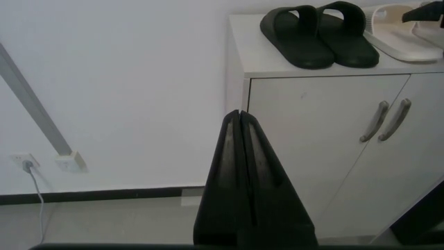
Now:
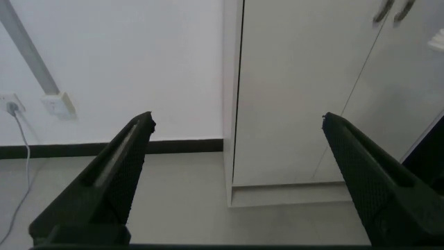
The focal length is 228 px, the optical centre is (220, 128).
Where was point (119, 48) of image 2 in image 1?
[128, 119]
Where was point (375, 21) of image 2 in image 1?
[361, 141]
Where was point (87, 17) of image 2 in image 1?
[98, 95]
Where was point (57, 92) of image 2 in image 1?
[69, 153]
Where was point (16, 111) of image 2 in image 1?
[31, 167]
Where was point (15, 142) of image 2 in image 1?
[28, 191]
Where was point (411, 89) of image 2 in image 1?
[395, 179]
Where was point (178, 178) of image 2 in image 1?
[182, 223]
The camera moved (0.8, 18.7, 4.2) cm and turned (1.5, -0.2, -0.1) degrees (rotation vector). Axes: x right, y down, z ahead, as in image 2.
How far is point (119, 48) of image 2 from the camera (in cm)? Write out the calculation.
In image 1: (128, 119)
Lens distortion: small
Without the rotation = (128, 119) rotated by (-1.5, 0.2, 0.1) degrees = (129, 125)
Disparity in y = 125 - 48 = 77 px
Pixels from centre = 125 - 128 = -3 px
Depth = (focal length * move down - pixels from centre * move ahead) / disparity = (228 * 18.7 - (-3) * 4.2) / 77 = (4263.6 - (-12.6)) / 77 = 4276.2 / 77 = 55.5 cm
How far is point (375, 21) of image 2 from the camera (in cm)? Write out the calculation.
In image 1: (361, 141)
Lens distortion: small
Without the rotation = (361, 141) rotated by (-1.5, 0.2, 0.1) degrees = (362, 147)
Disparity in y = 147 - 21 = 126 px
Pixels from centre = 147 - 128 = 19 px
Depth = (focal length * move down - pixels from centre * move ahead) / disparity = (228 * 18.7 - 19 * 4.2) / 126 = (4263.6 - 79.8) / 126 = 4183.8 / 126 = 33.2 cm
